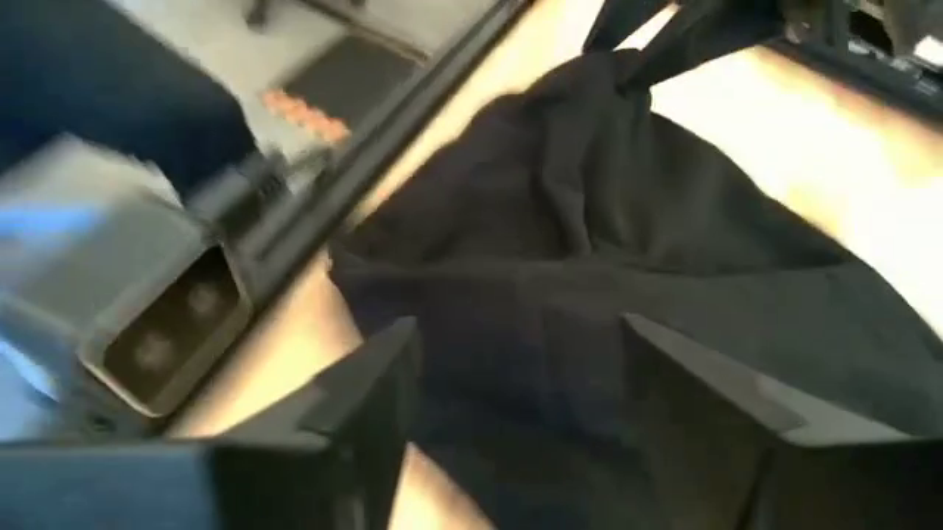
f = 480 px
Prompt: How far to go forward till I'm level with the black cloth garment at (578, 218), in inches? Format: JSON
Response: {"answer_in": 4.2}

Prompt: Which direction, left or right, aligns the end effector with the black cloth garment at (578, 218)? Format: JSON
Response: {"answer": "right"}

